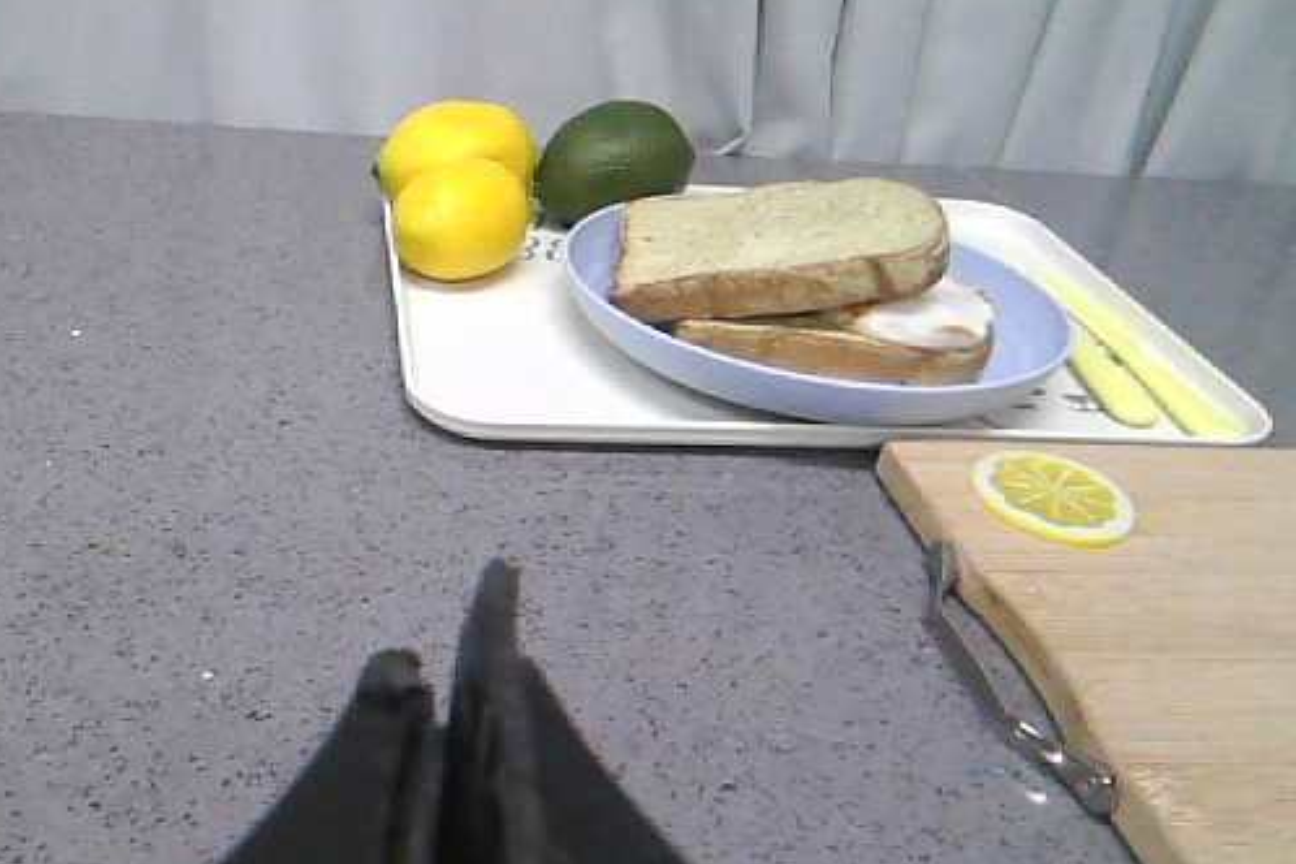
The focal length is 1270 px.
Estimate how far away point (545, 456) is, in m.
0.502
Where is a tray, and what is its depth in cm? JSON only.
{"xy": [506, 363], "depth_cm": 56.2}
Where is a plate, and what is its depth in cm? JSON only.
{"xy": [1031, 329], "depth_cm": 58.0}
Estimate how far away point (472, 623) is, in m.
0.130
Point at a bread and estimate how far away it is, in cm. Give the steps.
Position in the image: (847, 240)
Opposite edges: (620, 261), (947, 236)
Size in the image = √((947 - 620)² + (261 - 236)²) = 328 px
True size ≈ 13.7 cm
Distance = focal length × true size / size in the image = 1270 × 13.7 / 328 = 53.0 cm
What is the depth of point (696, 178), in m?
0.800
